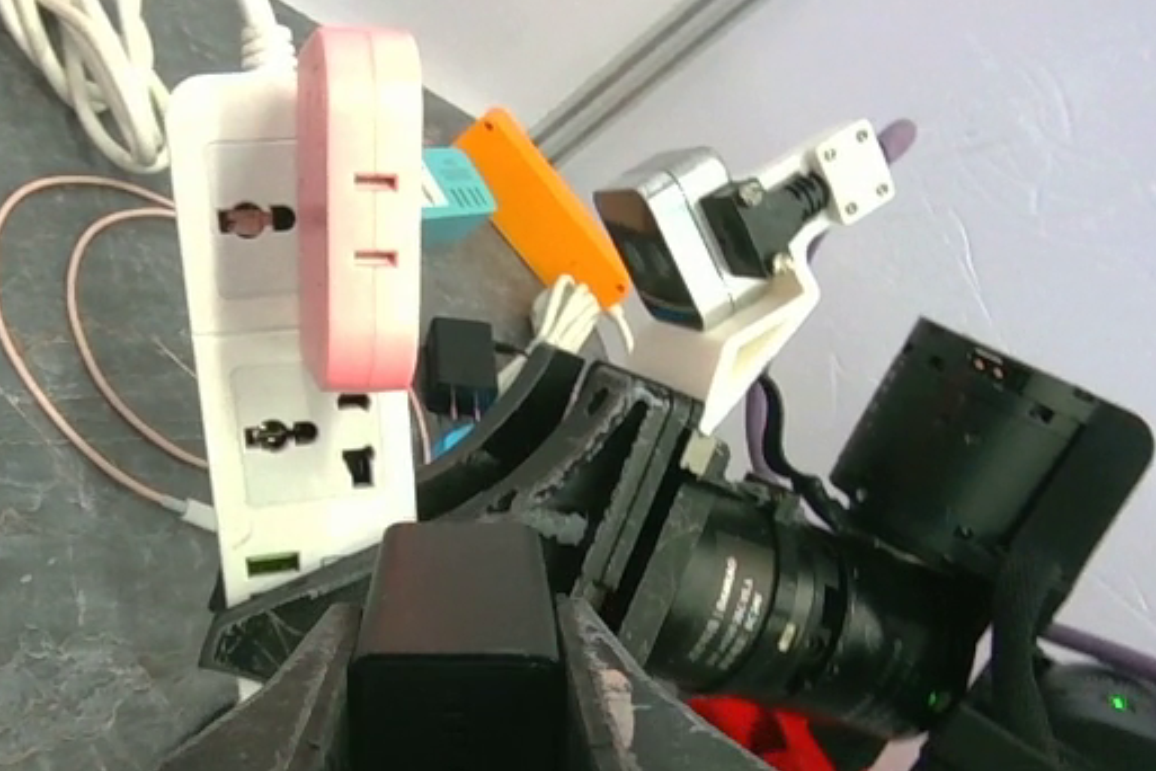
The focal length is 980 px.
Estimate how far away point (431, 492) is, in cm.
27.3
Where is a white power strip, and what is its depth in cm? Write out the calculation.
Position in the image: (307, 449)
Edges: (263, 71), (324, 565)
Apparent size = sqrt((324 - 263)^2 + (565 - 71)^2) = 498 px
Actual size: about 11.3 cm
Distance from the camera = focal length * actual size / apparent size = 980 * 11.3 / 498 = 22.2 cm
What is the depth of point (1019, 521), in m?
0.252
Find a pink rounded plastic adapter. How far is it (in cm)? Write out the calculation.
Position in the image: (361, 77)
Edges: (359, 30), (359, 391)
Apparent size = 391 - 30 = 361 px
Actual size: about 6.2 cm
Distance from the camera = focal length * actual size / apparent size = 980 * 6.2 / 361 = 16.8 cm
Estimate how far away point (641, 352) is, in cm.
27.7
